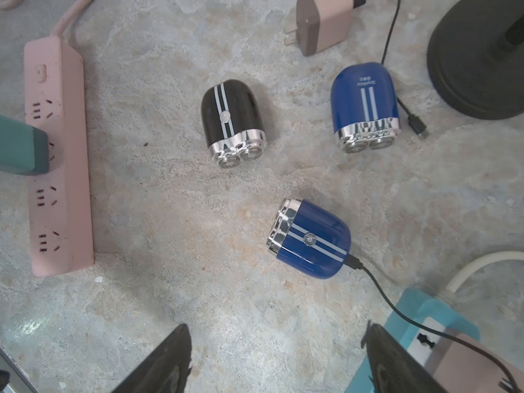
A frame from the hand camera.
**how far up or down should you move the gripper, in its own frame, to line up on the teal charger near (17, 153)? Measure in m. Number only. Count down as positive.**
-0.042

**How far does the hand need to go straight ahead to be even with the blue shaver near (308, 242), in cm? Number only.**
9.3

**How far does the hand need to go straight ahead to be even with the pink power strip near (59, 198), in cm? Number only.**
13.5

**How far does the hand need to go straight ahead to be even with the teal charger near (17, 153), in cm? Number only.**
13.2

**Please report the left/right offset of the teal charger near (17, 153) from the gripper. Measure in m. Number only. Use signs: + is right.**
-0.234

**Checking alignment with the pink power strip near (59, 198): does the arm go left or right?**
left

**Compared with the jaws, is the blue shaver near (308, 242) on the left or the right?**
right

